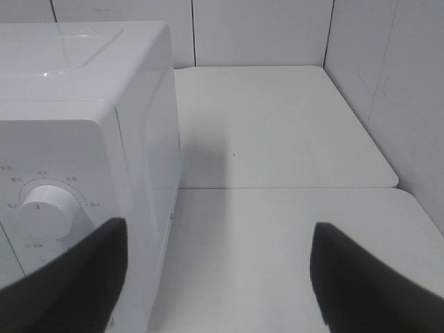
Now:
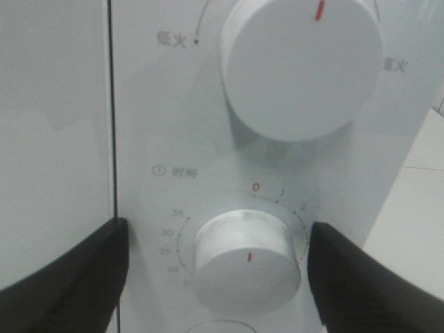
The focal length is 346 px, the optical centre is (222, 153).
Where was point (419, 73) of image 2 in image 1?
[106, 206]
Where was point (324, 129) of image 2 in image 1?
[62, 235]
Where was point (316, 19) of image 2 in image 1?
[38, 208]
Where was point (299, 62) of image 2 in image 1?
[40, 219]
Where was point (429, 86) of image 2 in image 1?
[114, 209]
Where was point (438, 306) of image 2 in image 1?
on the gripper
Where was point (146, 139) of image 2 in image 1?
[17, 236]
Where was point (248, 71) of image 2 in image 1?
[26, 222]
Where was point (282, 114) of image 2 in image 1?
[45, 232]
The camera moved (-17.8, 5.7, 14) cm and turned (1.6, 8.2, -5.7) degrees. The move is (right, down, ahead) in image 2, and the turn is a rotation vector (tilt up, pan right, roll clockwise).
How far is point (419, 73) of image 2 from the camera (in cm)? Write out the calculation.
Same point in image 1: (106, 206)
Lens distortion: small
Without the rotation = (106, 206) rotated by (-1.6, -8.2, 5.7) degrees = (41, 204)
Disparity in x = 41 − 419 = -378 px
Pixels from centre = 41 − 222 = -181 px
Depth = (focal length × move right − pixels from centre × move ahead) ÷ disparity = (346 × (-17.8) − (-181) × 14) ÷ (-378) = (-6158.8 − (-2534)) ÷ (-378) = -3624.8 ÷ (-378) = 9.6 cm
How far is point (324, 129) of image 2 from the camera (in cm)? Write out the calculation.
Same point in image 1: (62, 235)
Lens distortion: small
Without the rotation = (62, 235) rotated by (-1.6, -8.2, 5.7) degrees = (-13, 232)
Disparity in x = -13 − 324 = -337 px
Pixels from centre = -13 − 222 = -235 px
Depth = (focal length × move right − pixels from centre × move ahead) ÷ disparity = (346 × (-17.8) − (-235) × 14) ÷ (-337) = (-6158.8 − (-3290)) ÷ (-337) = -2868.8 ÷ (-337) = 8.5 cm
